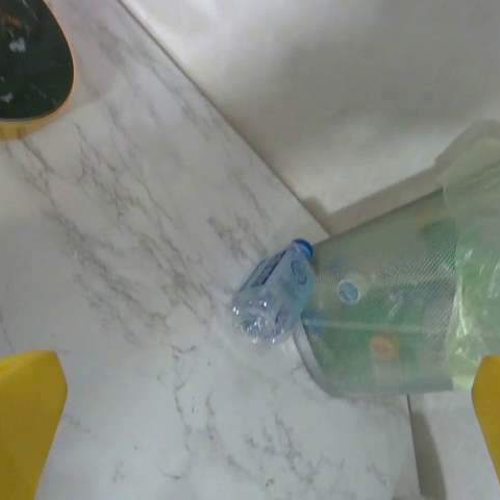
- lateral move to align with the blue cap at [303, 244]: right 4.1 cm
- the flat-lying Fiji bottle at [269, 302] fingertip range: 28.7 cm
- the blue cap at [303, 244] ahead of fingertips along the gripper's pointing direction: 37.4 cm
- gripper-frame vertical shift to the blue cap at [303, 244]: down 17.2 cm
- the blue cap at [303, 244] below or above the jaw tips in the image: above
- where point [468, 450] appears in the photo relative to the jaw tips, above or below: below
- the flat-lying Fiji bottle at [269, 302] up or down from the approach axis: down
